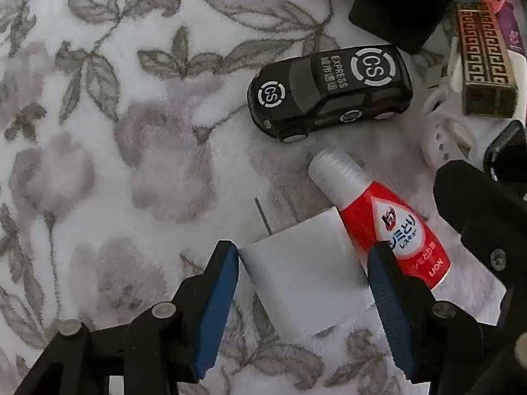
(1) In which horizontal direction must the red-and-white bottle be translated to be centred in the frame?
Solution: left
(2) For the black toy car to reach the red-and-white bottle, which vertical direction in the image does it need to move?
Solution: down
